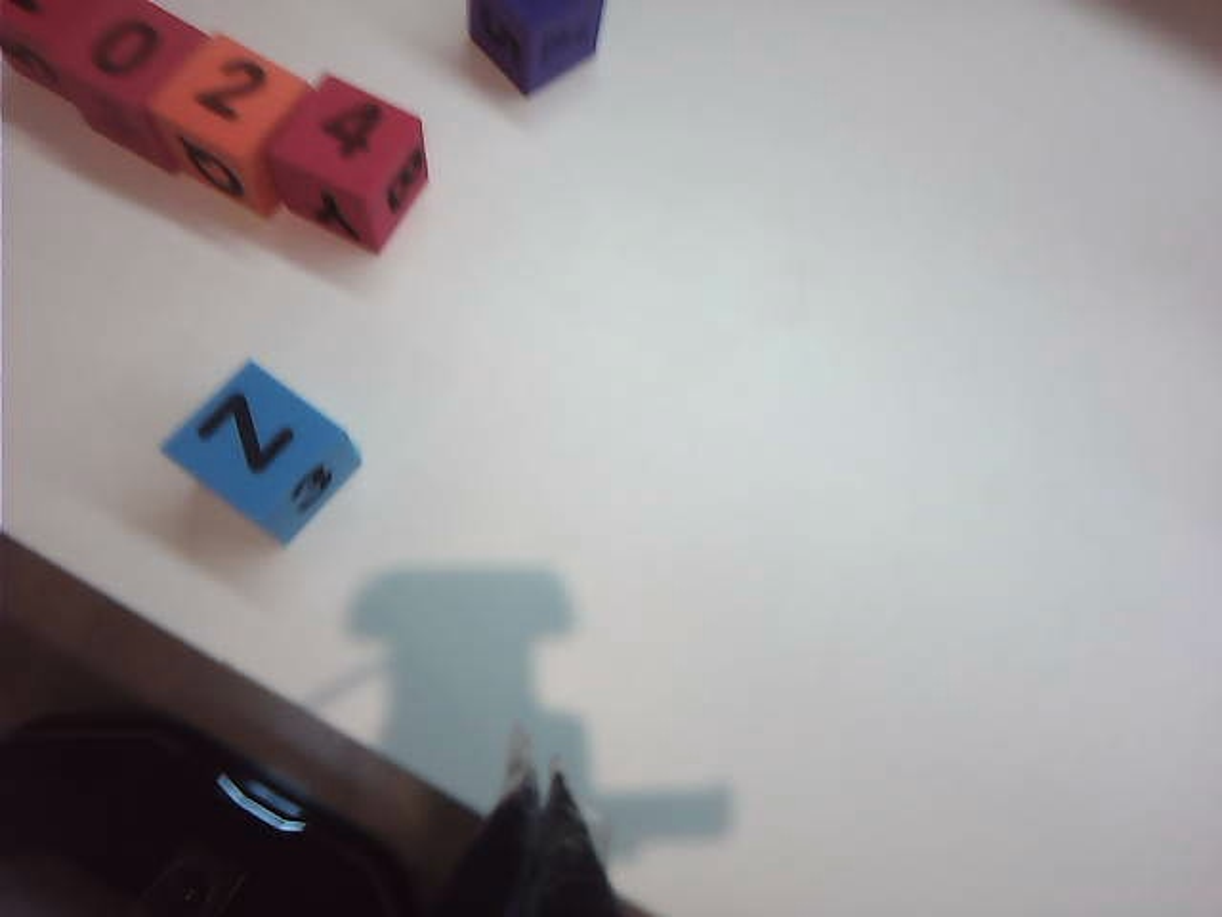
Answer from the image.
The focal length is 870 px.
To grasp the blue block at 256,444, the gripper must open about 6.3 centimeters.
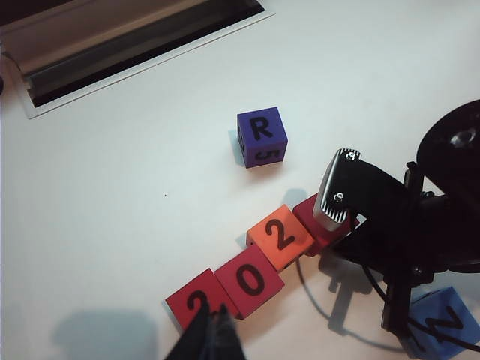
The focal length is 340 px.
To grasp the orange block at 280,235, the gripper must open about 4.9 centimeters.
